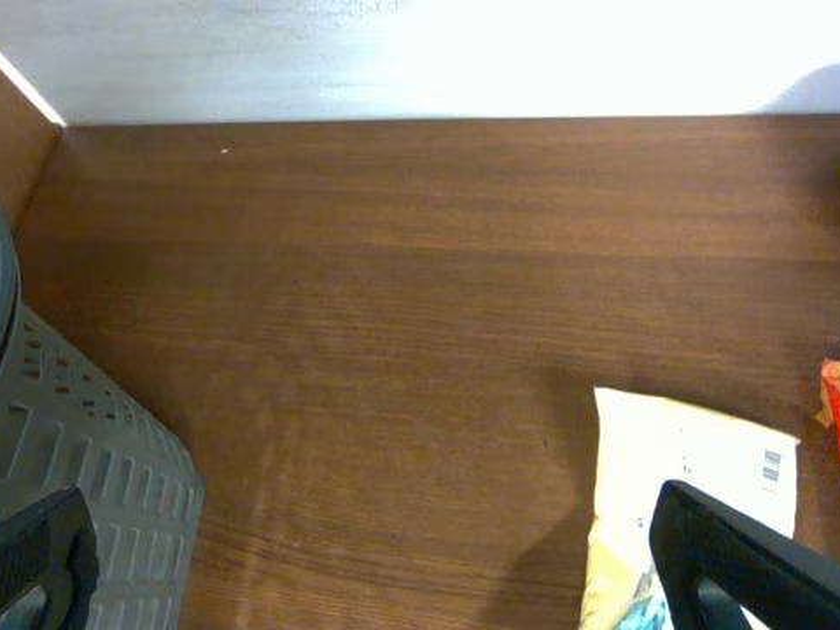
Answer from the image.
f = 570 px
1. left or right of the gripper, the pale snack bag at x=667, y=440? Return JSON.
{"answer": "right"}
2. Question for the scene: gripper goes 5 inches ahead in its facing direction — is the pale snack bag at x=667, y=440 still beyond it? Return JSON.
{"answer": true}
